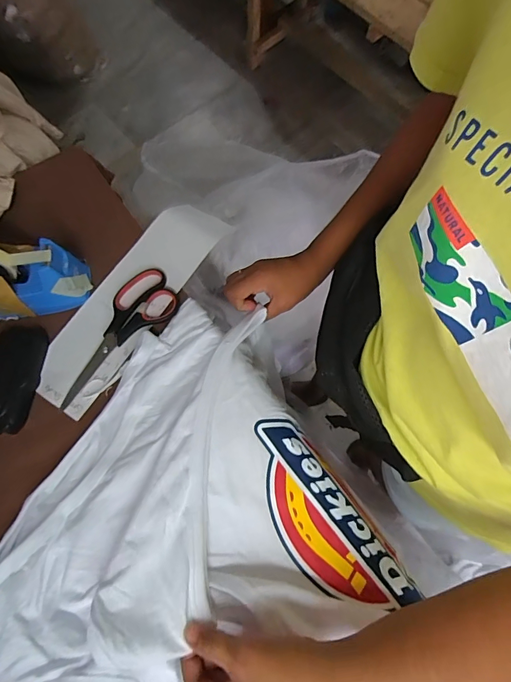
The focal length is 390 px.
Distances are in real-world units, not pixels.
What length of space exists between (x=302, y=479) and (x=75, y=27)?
1.807 m

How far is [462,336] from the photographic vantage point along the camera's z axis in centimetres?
21.4

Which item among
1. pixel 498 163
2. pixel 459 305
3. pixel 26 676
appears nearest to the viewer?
pixel 498 163

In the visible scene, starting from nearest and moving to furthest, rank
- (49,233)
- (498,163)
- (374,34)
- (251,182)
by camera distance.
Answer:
1. (498,163)
2. (49,233)
3. (251,182)
4. (374,34)

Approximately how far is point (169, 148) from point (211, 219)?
60.0 centimetres

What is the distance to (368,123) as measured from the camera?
5.030ft

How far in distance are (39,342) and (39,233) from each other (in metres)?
0.153

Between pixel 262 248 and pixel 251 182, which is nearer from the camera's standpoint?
pixel 262 248

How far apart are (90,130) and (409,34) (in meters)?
1.151

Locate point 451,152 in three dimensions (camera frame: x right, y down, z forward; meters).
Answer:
(0.099, -0.095, 0.197)

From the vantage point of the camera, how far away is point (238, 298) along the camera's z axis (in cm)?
45.2

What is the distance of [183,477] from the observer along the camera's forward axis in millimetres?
366

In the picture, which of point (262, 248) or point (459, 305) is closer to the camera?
point (459, 305)

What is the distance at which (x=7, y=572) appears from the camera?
0.356 metres

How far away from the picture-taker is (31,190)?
496 millimetres

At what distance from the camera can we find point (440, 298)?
8.57 inches

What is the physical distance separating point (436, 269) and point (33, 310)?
41.6cm

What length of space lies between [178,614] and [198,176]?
3.280ft

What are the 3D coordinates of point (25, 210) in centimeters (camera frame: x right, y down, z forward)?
(-28.9, -16.4, 49.0)

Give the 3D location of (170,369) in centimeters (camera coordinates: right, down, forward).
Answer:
(-9.3, 3.1, 42.4)

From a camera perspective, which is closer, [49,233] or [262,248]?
[49,233]

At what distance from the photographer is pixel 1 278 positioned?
15.33 inches

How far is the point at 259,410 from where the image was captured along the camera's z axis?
0.408 meters
